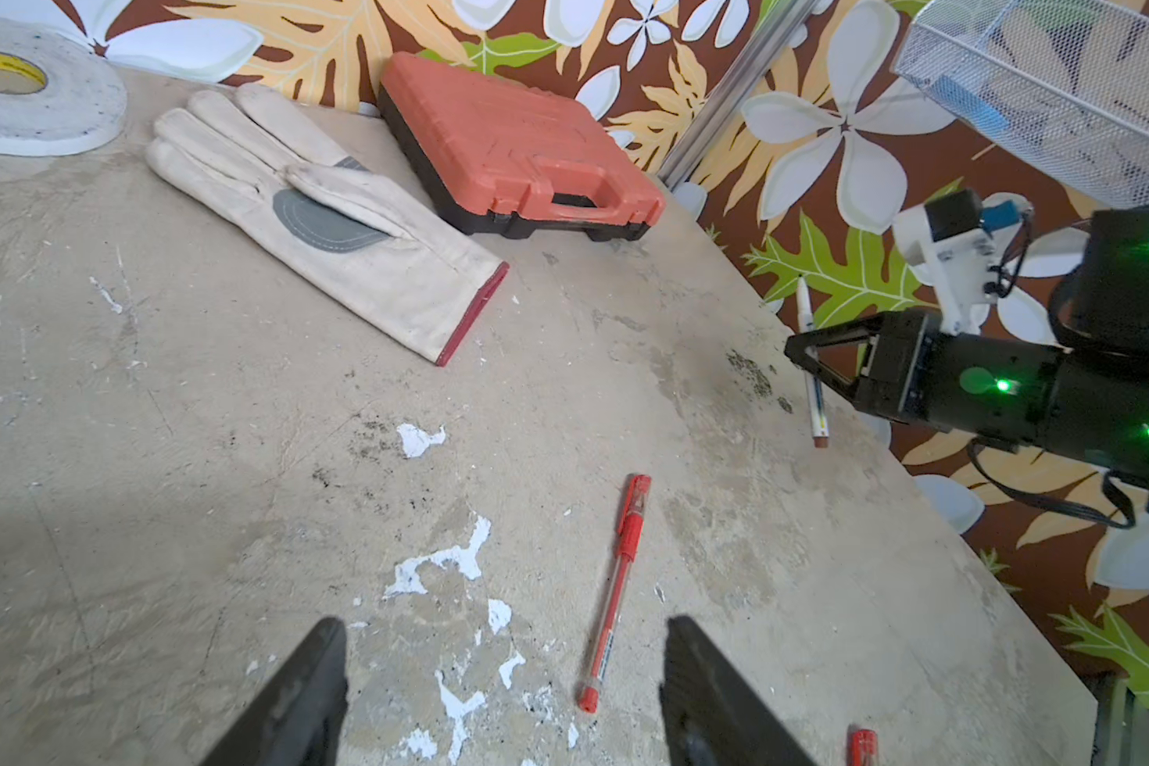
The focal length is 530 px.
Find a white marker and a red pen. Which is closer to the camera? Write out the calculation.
White marker: pixel (803, 293), depth ≈ 47.8 cm
Red pen: pixel (631, 521), depth ≈ 32.7 cm
Depths: 32.7 < 47.8
Closer to the camera: red pen
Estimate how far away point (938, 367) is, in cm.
32.3
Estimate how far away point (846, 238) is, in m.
0.67
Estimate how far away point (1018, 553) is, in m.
0.56
